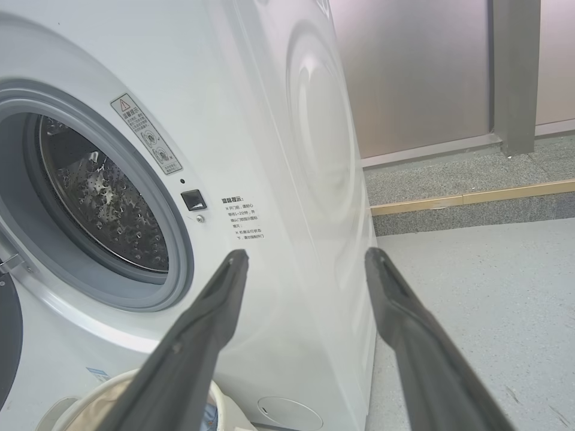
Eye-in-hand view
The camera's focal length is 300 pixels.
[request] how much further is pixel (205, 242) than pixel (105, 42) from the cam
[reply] In this image, pixel (205, 242) is behind pixel (105, 42) by roughly 107 millimetres.
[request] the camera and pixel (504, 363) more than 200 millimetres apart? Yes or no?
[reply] yes
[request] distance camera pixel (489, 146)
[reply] The camera is separated from pixel (489, 146) by 983 millimetres.
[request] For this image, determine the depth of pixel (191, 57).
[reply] The camera is separated from pixel (191, 57) by 221 millimetres.
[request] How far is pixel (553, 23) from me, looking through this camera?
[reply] The depth of pixel (553, 23) is 788 millimetres.
